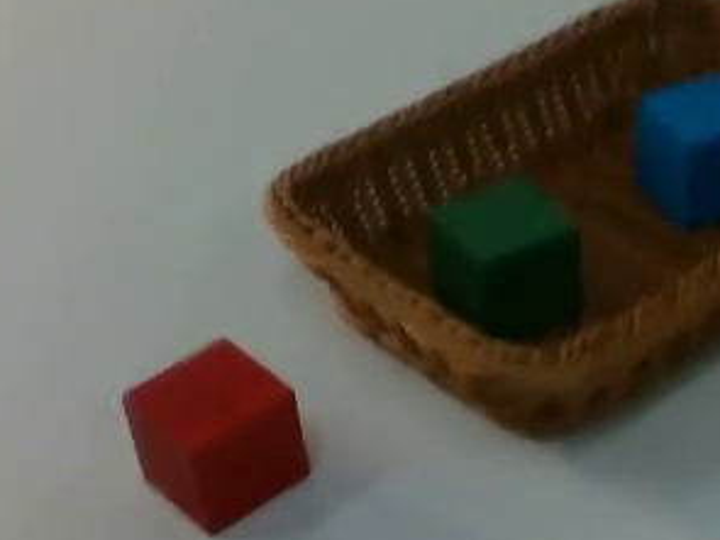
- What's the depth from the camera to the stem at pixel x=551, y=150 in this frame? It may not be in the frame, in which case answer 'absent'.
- absent
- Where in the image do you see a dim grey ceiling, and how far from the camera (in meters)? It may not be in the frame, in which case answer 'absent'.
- absent
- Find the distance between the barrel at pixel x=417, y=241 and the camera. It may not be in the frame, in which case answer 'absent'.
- absent
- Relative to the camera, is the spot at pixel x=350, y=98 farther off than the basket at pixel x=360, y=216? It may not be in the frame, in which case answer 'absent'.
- Yes.
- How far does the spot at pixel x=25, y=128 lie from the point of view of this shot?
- 0.853 m.
